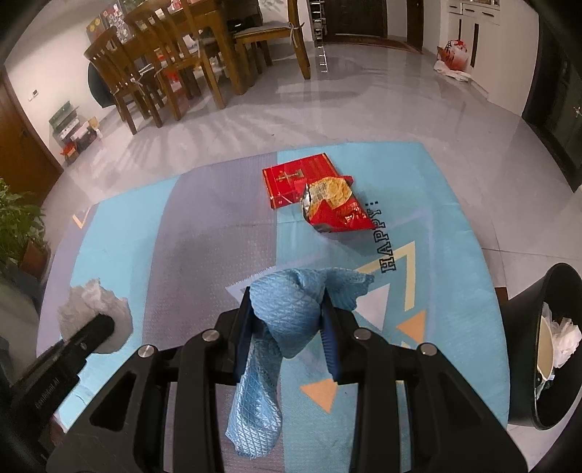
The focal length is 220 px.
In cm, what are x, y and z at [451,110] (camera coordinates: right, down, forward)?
(99.5, -76.8, 92.9)

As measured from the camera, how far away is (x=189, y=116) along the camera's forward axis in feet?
4.171

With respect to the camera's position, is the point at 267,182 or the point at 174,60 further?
the point at 174,60

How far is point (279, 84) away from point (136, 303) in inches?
62.29

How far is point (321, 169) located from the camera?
27.1 centimetres

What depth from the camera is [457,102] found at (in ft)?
3.253

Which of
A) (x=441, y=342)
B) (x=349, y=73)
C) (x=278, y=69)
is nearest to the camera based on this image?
(x=441, y=342)

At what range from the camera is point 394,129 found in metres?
0.843

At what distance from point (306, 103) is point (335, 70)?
0.714 metres

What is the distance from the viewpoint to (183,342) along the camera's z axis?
20.1 centimetres

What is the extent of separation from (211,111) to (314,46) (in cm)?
194.0

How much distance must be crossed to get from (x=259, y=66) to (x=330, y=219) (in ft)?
6.569

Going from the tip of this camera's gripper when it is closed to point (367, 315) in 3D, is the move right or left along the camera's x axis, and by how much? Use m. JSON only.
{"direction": "right", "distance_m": 0.073}

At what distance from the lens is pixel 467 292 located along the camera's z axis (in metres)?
0.180

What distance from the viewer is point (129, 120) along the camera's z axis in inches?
51.39

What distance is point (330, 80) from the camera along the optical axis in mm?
1243

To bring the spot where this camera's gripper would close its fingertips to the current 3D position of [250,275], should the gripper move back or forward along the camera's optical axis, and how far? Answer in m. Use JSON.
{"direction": "forward", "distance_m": 0.102}

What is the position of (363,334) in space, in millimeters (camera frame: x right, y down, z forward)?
(28, 37, 76)

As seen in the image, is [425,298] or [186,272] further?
[186,272]

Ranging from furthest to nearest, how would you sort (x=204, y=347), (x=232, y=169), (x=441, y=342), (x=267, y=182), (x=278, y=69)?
(x=278, y=69), (x=232, y=169), (x=267, y=182), (x=441, y=342), (x=204, y=347)

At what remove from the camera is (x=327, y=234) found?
0.796 feet

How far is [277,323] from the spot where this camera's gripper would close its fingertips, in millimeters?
36

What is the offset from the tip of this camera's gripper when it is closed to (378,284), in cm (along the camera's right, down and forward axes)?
(8.8, 1.1, 7.6)

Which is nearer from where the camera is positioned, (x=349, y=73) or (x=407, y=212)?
(x=407, y=212)

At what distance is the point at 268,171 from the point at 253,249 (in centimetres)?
10.7

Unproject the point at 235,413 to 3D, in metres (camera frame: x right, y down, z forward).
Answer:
(-0.027, 0.088, 0.084)

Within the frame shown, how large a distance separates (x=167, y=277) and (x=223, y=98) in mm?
1530
